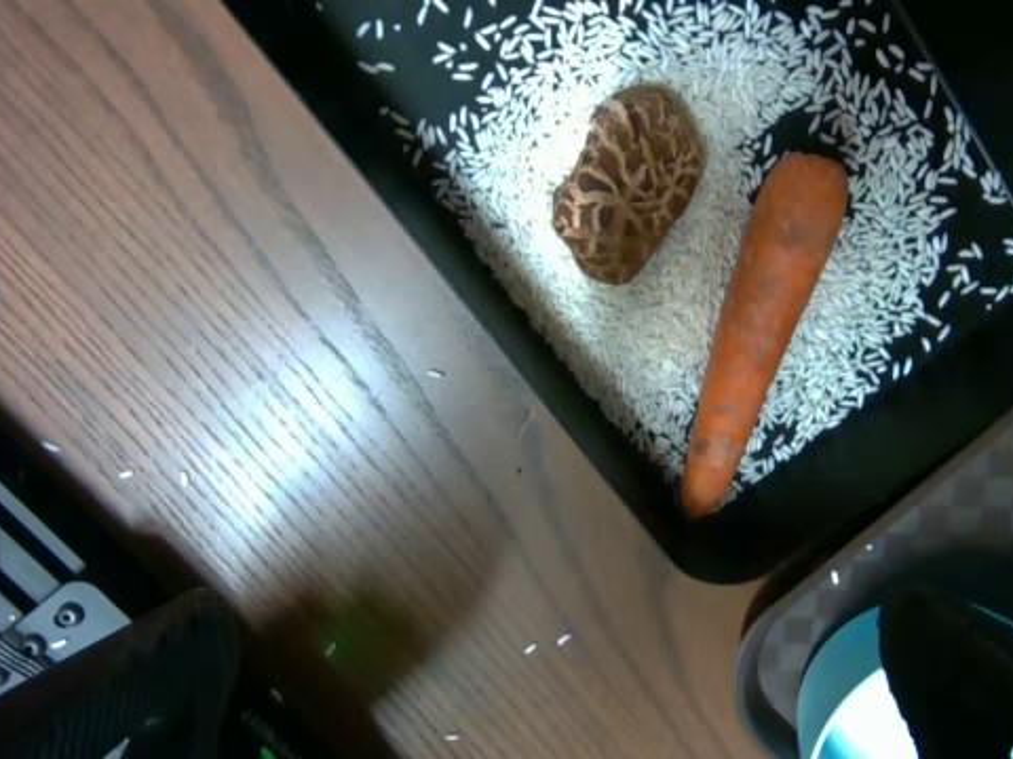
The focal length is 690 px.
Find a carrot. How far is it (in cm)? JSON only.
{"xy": [800, 201], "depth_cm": 22.1}
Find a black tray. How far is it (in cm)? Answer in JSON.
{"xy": [800, 513], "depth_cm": 26.1}
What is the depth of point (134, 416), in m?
0.263
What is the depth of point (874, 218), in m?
0.249
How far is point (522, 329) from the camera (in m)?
0.256
